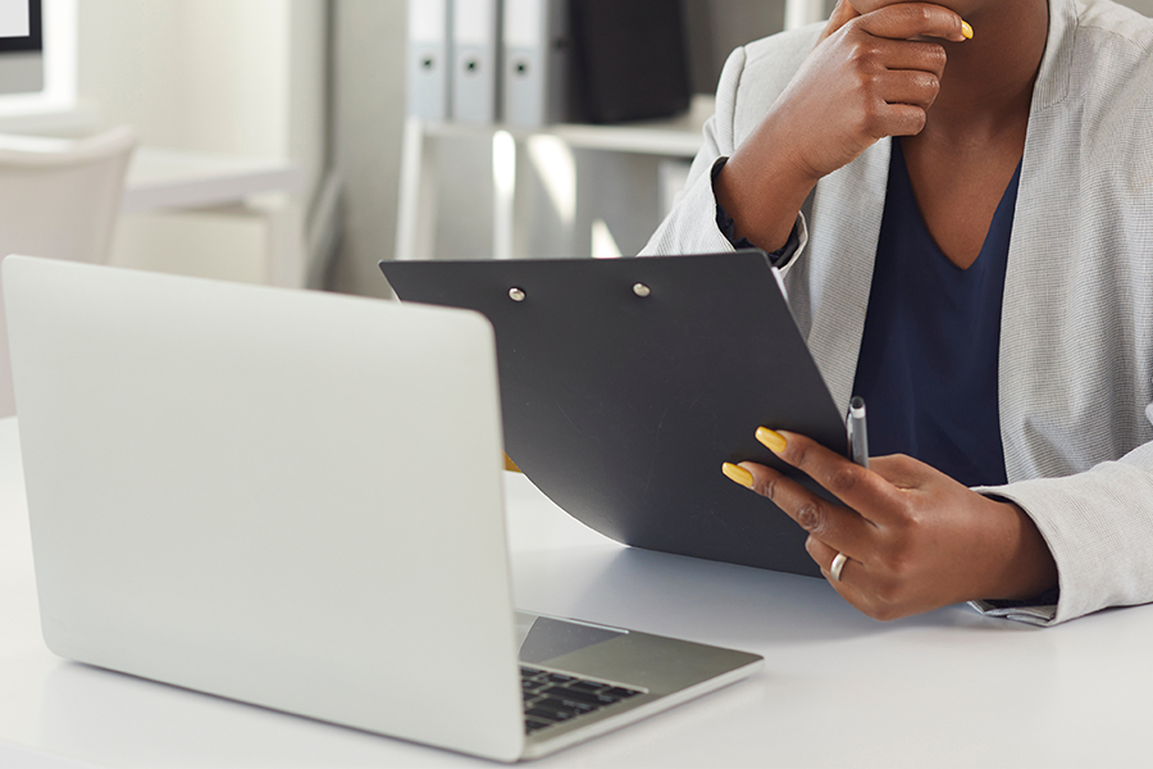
What's the z-distance of the spot at pixel (335,314) from the camera? (in cm) Roughly is fine. Return JSON. Answer: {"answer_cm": 101}
Quick one: depth of the black clipboard at (646,390)? (in cm) Roughly is fine. Return JSON. Answer: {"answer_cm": 121}
What's the depth to the spot at pixel (363,520)? (in cm) Roughly is fine. Return JSON. Answer: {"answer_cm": 103}
the laptop keyboard at (565,696) further than 300 cm from cam
Return JSON. Answer: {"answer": false}
